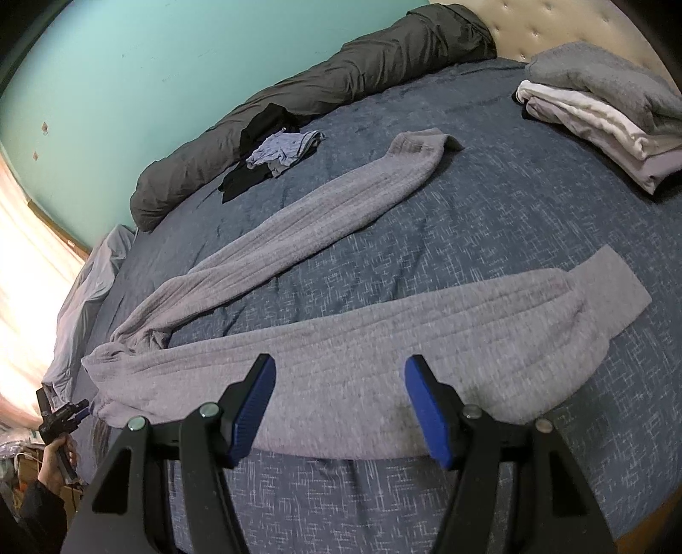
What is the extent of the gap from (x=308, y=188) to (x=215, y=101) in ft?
3.12

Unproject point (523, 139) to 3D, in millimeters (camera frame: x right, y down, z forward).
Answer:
(311, -260, 307)

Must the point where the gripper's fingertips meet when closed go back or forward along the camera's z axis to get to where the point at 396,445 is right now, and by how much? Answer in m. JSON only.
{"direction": "forward", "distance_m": 0.049}

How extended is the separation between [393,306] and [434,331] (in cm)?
5.2

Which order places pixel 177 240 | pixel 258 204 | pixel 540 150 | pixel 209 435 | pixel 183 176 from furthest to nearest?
pixel 183 176
pixel 177 240
pixel 258 204
pixel 540 150
pixel 209 435

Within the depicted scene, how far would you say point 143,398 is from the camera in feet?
1.18

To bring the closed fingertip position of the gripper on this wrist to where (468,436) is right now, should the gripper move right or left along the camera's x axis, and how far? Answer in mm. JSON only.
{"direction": "right", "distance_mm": 41}

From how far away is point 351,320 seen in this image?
272 millimetres

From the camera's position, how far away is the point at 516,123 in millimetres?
339

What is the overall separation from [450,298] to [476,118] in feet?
1.45

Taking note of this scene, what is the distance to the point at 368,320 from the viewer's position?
0.865 ft

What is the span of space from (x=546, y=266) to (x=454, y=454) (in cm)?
23.3

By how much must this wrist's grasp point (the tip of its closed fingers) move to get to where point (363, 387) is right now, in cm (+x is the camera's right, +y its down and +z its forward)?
(1.9, 4.8, 9.4)

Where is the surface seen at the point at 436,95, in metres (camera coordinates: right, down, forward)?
(0.265, -0.547, 0.537)

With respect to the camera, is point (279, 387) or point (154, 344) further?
point (154, 344)

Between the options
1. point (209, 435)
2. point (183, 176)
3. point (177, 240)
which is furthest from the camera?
point (183, 176)

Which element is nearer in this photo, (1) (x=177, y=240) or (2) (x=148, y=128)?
(1) (x=177, y=240)

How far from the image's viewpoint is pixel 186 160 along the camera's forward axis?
2.863 feet

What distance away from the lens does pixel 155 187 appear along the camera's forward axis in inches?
34.90

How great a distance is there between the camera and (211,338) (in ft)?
1.27

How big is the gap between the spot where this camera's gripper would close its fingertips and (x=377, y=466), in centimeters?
11.9

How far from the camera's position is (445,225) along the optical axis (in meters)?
0.30

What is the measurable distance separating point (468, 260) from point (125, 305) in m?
1.00

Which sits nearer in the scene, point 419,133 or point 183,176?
point 419,133

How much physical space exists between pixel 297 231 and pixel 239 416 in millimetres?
366

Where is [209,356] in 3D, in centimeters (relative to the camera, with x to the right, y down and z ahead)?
(-19.1, 9.4, 34.1)

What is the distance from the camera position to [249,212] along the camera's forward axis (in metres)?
0.57
